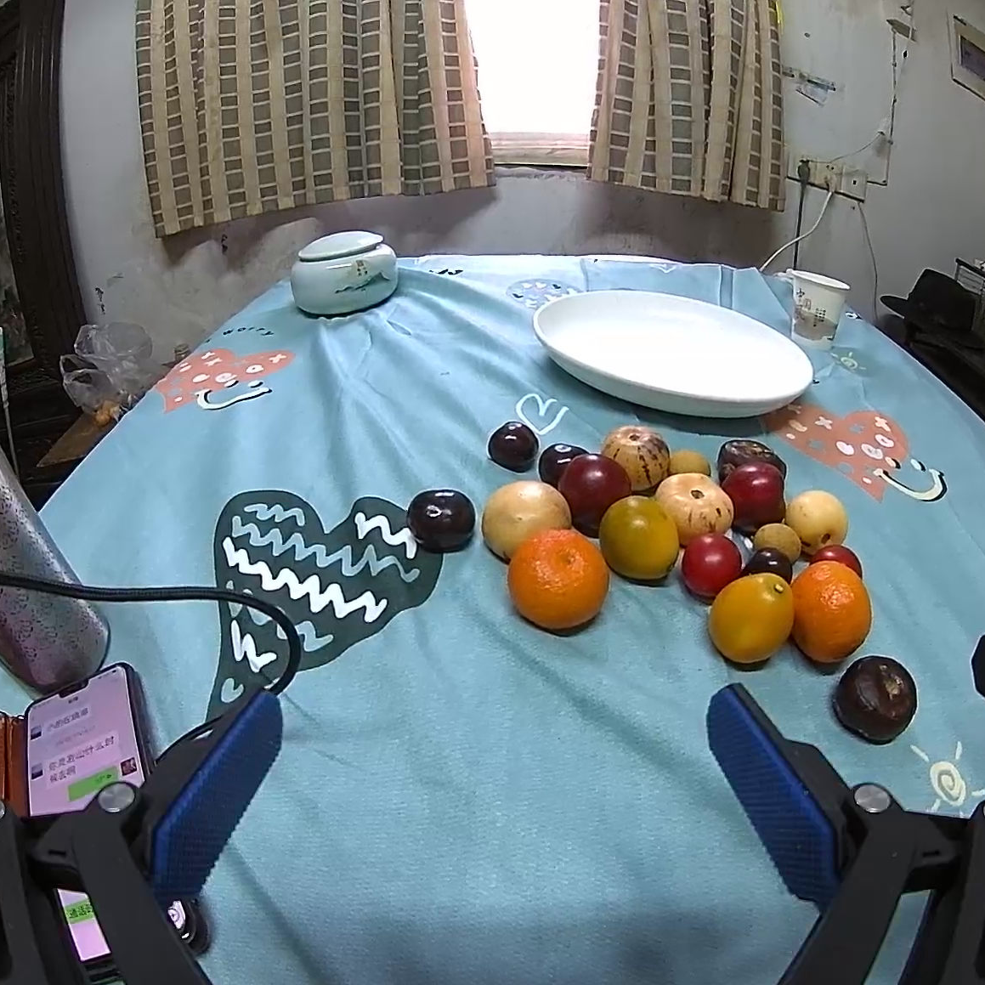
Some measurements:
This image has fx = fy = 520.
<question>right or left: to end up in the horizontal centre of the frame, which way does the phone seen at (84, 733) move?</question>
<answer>right</answer>
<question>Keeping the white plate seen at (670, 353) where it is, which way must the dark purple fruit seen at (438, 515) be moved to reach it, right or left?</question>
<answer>right</answer>
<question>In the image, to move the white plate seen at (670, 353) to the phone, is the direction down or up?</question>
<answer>down</answer>
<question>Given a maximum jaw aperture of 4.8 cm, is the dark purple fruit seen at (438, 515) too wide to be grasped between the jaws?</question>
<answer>no</answer>
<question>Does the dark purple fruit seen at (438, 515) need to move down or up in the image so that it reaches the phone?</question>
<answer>down</answer>
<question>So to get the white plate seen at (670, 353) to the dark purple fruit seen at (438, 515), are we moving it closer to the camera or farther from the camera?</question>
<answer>closer</answer>
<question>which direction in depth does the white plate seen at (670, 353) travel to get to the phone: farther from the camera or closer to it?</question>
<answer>closer</answer>
